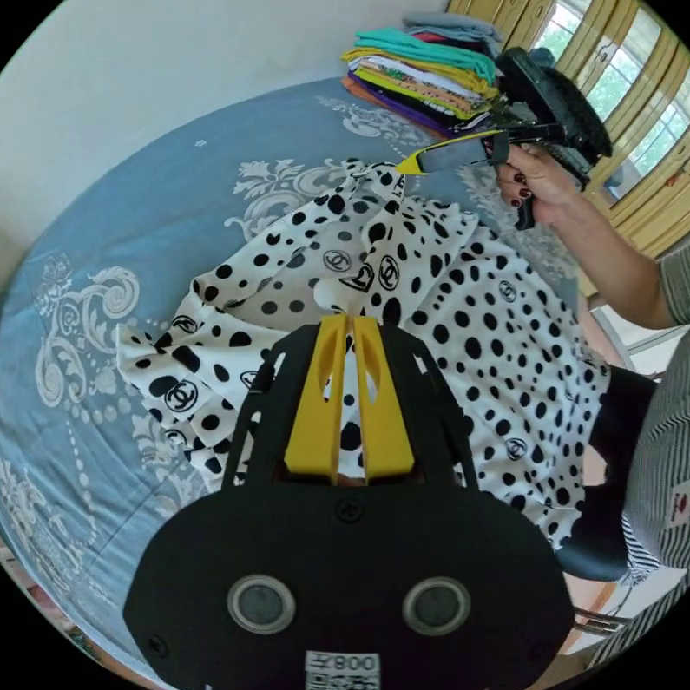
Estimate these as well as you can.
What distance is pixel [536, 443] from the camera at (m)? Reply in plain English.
From where the picture was taken, pixel [536, 443] is about 0.406 meters away.

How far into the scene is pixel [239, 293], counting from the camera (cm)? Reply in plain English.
Pixel [239, 293] sits 39.9 centimeters from the camera.

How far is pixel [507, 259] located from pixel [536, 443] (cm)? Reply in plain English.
Measured point to point, pixel [507, 259] and pixel [536, 443] are 44.2 centimeters apart.

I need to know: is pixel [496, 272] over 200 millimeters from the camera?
yes

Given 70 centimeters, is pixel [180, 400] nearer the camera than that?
yes

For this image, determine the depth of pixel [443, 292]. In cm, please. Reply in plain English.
From where the picture was taken, pixel [443, 292] is about 46.6 centimeters away.

